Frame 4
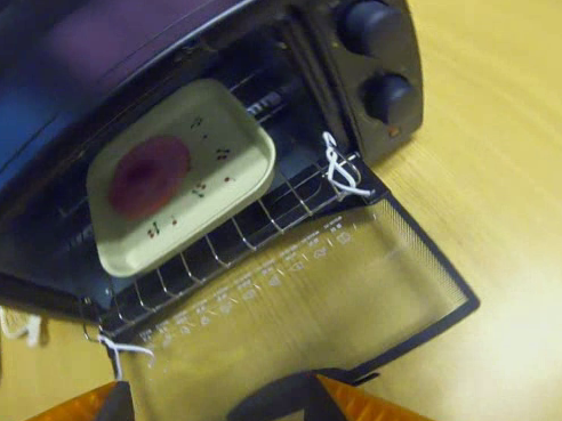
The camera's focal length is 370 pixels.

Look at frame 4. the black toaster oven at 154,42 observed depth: 144 mm
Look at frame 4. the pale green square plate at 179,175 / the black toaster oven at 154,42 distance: 126 mm
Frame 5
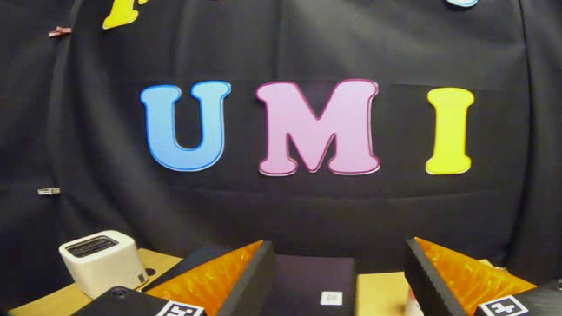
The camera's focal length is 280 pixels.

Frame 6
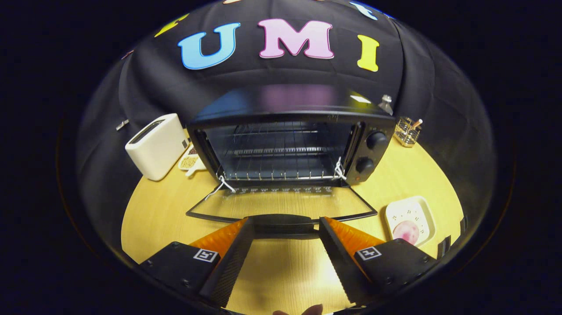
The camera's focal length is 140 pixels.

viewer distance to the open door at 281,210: 274 mm
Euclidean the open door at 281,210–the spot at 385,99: 465 mm
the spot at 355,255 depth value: 64 mm
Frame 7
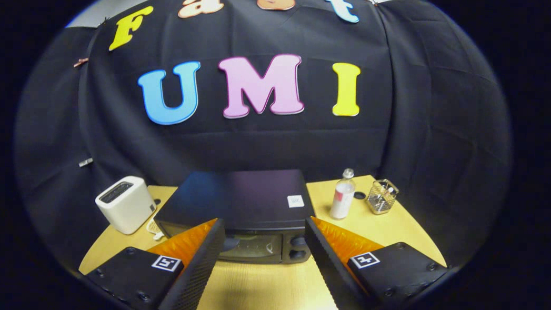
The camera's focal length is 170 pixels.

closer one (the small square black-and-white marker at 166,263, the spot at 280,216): the small square black-and-white marker at 166,263
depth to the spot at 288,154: 869 mm
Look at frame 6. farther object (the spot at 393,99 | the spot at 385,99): the spot at 393,99
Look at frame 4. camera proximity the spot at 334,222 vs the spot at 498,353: the spot at 498,353
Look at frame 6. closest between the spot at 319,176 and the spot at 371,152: the spot at 371,152
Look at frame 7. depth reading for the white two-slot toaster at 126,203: 367 mm
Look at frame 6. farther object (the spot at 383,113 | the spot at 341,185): the spot at 341,185
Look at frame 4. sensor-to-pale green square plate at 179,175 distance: 254 mm
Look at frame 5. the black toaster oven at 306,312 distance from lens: 340 mm
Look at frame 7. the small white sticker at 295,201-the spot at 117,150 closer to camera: the small white sticker at 295,201
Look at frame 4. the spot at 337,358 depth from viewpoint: 240 mm
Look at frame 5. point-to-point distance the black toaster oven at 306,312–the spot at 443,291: 321 mm
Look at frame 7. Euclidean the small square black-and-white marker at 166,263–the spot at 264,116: 769 mm
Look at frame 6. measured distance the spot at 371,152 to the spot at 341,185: 110 mm
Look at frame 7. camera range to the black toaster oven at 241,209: 308 mm
